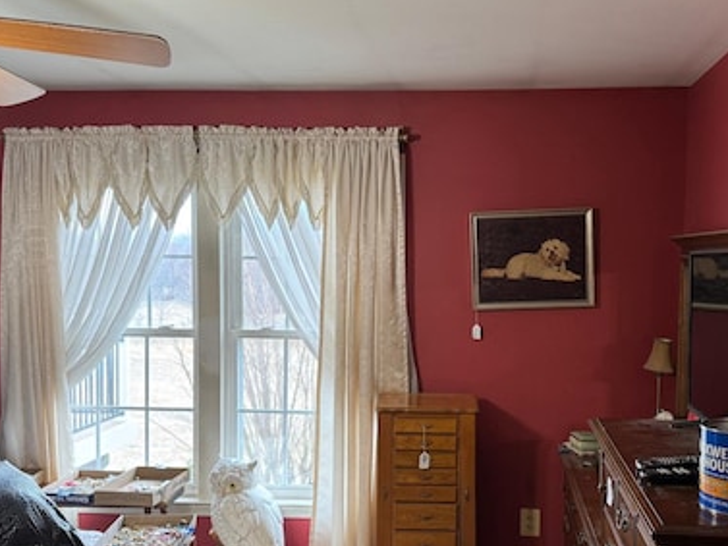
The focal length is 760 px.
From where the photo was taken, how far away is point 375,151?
3647 millimetres

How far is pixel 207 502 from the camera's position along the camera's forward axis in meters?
3.84

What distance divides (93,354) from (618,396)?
2597mm

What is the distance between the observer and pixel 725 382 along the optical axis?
2.26m

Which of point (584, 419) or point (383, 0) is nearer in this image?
point (383, 0)

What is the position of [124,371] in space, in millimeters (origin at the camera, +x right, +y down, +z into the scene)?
(-1233, 516, 4002)

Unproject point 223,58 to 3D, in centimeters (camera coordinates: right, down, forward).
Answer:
(-57, -88, 322)

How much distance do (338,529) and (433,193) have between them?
66.5 inches

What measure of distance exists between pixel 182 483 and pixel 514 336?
1749mm

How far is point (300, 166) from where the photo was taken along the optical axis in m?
3.69

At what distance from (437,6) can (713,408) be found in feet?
5.19

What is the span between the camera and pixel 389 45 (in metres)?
2.94

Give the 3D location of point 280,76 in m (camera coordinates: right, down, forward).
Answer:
(-0.36, -0.88, 3.48)

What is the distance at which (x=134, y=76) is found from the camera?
11.7 feet

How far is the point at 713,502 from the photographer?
1334 mm

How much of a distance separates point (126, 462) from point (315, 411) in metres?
1.09

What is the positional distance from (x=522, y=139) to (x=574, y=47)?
741mm

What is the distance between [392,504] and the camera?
128 inches

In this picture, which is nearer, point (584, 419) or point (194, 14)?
point (194, 14)

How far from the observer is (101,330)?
389cm
